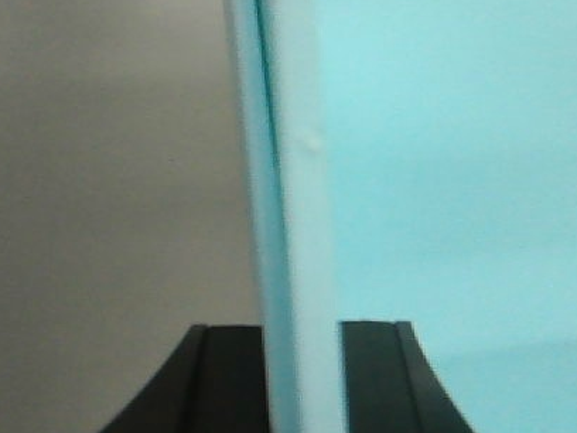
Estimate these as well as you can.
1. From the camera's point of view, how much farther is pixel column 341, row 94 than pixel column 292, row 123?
~145 mm
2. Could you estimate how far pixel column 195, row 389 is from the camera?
~92 mm
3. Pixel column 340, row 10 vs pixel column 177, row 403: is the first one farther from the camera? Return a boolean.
True
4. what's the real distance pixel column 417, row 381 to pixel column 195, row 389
~28 mm
